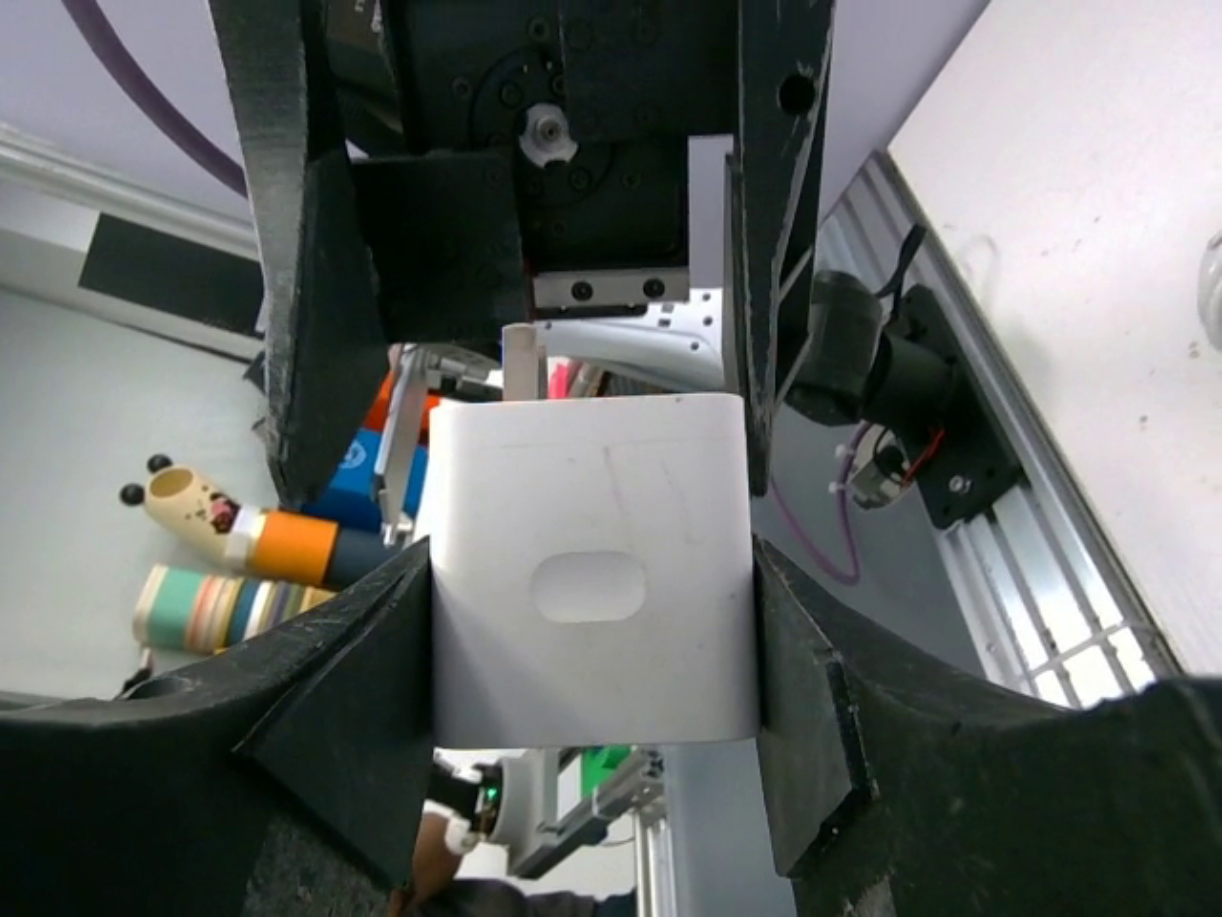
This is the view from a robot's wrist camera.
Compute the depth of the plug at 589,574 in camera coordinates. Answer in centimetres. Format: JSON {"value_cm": 11.9}
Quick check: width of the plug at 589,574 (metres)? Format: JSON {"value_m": 0.051}
